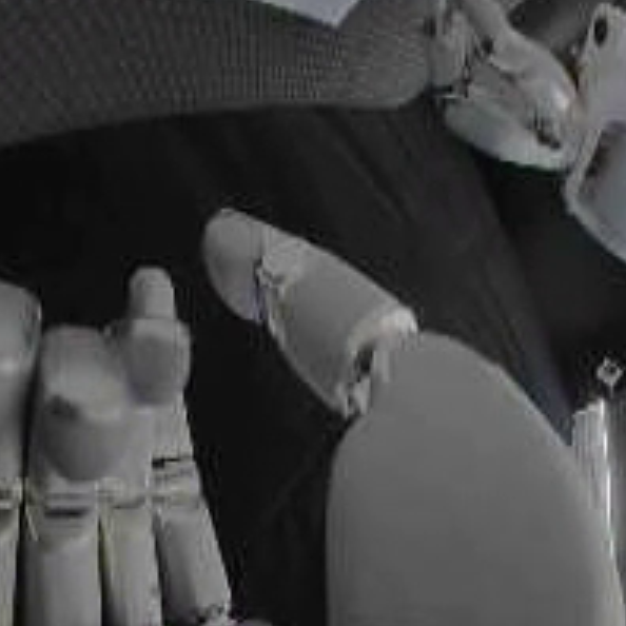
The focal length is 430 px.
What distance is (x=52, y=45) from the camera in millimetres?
177

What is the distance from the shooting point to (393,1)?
0.390m

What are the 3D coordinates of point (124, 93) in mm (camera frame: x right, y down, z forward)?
(-120, -122, 254)

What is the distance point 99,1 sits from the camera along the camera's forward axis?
17.8 centimetres

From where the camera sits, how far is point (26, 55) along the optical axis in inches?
6.64

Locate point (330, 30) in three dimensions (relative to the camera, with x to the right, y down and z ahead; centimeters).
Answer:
(2.2, -20.9, 36.9)

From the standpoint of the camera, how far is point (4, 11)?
0.458 ft

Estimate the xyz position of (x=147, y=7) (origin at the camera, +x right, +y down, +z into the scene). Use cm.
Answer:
(-8.5, -13.9, 20.5)

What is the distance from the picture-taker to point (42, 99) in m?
0.201

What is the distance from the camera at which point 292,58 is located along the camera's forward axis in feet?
1.227

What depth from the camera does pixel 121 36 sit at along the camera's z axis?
0.689 feet

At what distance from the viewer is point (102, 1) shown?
180 millimetres
